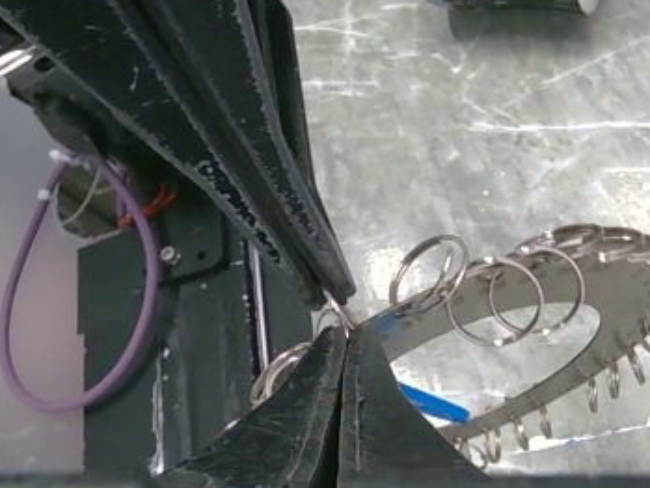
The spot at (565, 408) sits 36.3 centimetres from the camera.
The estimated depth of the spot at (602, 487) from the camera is 3.3 centimetres.
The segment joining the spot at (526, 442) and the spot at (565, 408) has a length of 2.6 centimetres.
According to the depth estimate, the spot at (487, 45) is 47.1 centimetres from the camera.
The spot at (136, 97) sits 13.6 centimetres from the camera.
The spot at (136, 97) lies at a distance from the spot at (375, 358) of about 6.4 centimetres.
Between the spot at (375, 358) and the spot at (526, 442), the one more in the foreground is the spot at (375, 358).
